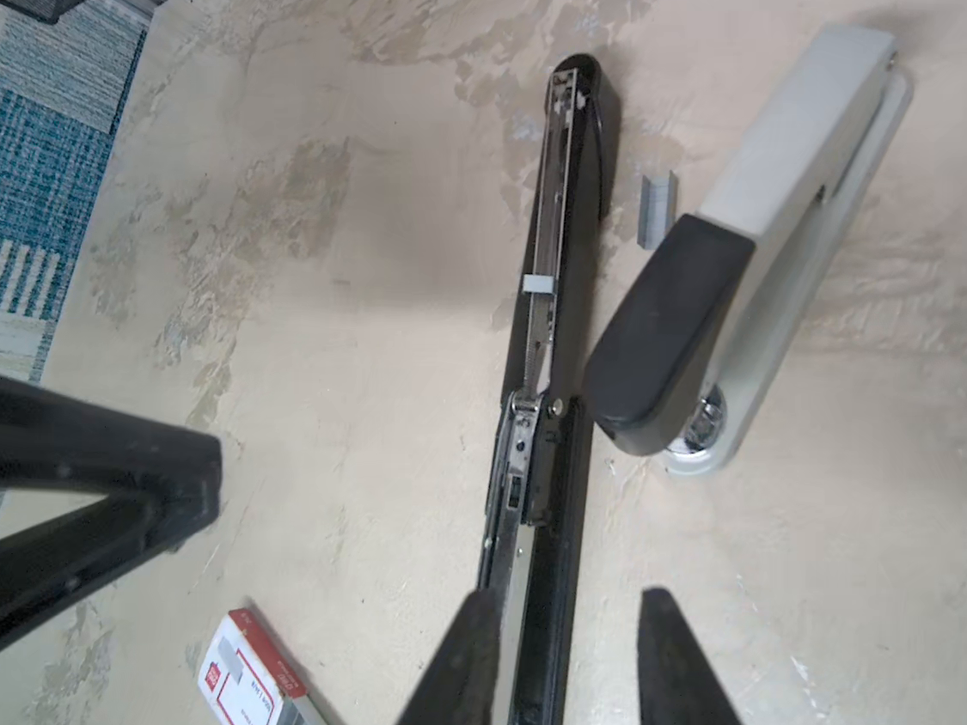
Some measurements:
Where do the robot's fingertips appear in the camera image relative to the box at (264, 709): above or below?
Above.

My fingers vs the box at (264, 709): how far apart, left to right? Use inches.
Left: 5.7 inches.

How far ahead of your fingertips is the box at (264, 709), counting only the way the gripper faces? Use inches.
4.2 inches.

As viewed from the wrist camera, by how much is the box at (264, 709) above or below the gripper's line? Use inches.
Down: 8.1 inches.

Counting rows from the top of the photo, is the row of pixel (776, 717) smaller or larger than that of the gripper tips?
Larger.

